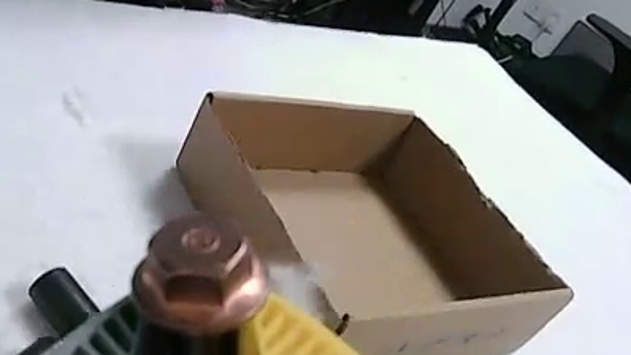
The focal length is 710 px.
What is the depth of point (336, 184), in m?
0.428
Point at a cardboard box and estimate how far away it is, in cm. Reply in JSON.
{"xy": [432, 330], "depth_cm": 30.7}
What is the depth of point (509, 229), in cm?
38.4
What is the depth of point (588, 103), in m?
1.944
